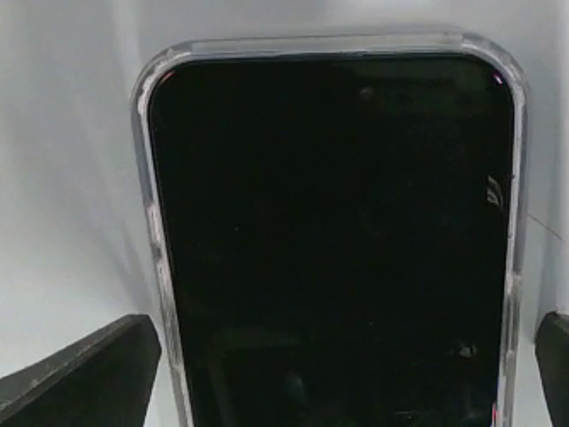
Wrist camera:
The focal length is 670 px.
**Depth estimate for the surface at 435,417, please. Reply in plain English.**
About 15.0 cm from the camera.

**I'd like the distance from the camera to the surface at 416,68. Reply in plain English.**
12.7 cm from the camera.

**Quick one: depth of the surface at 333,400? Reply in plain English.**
Roughly 15.2 cm from the viewpoint.

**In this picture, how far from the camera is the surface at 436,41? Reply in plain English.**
It's 13.2 cm away.

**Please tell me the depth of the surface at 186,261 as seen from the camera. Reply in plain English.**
Looks like 14.4 cm.

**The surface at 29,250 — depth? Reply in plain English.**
16.0 cm from the camera.

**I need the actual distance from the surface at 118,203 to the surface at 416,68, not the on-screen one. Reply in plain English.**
7.2 cm or so.

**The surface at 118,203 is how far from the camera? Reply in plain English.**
Roughly 15.3 cm from the viewpoint.

